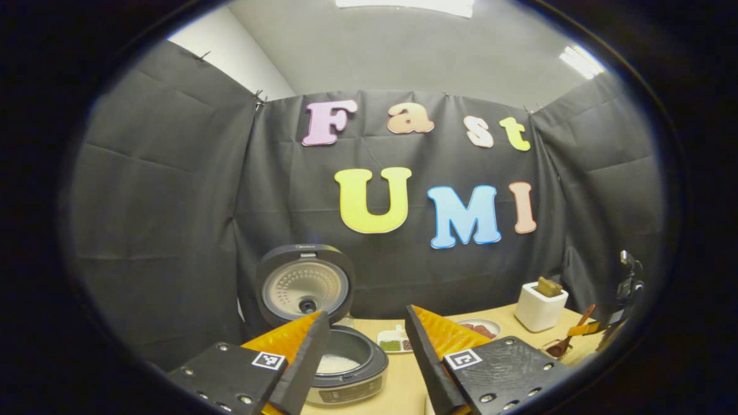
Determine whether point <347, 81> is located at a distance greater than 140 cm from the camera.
yes

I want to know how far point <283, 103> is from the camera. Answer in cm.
Approximately 104.9 cm.

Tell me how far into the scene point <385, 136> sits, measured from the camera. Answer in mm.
About 978 mm.

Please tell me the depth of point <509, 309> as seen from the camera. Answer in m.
About 0.608 m.

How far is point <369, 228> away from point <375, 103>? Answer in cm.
Close to 82.9 cm.

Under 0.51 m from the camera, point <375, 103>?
no

